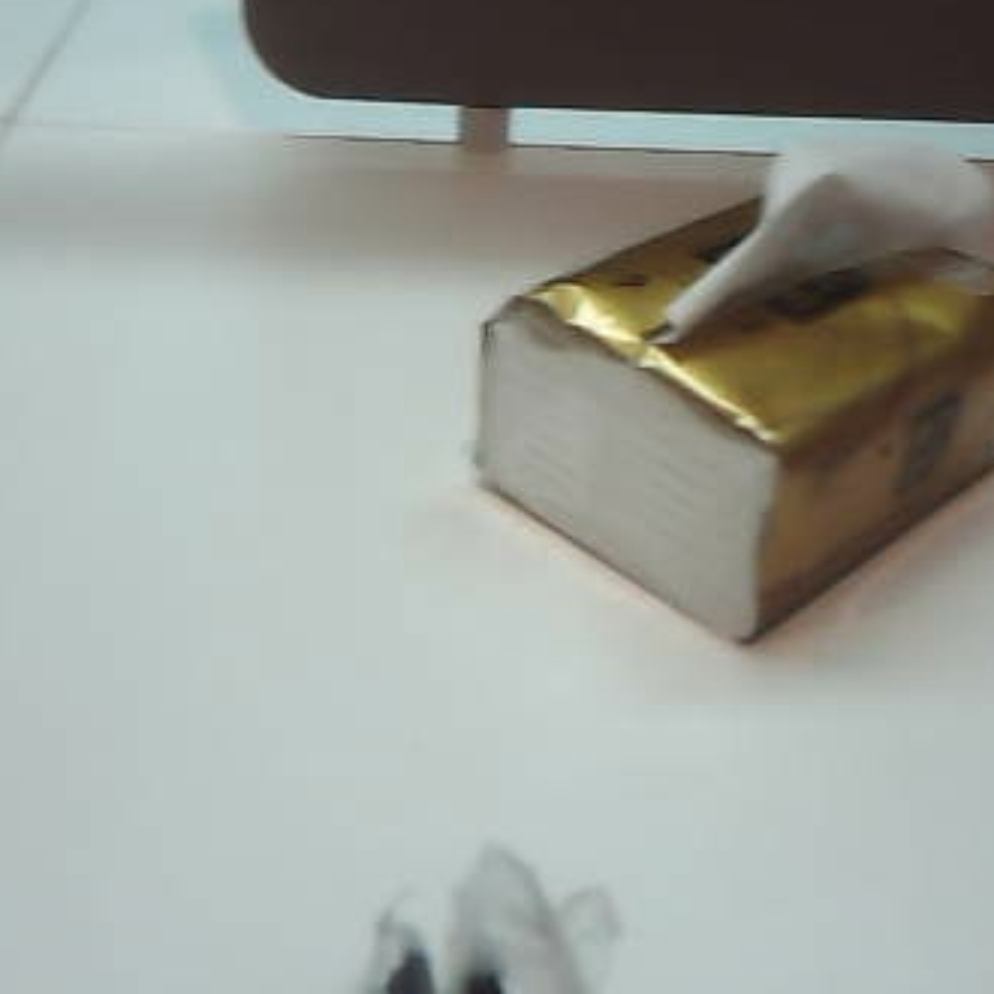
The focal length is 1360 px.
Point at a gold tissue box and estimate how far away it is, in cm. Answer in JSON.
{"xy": [733, 462], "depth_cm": 31.8}
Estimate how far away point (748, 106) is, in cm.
60.0
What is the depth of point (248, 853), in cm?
27.3
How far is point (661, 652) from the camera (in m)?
0.33
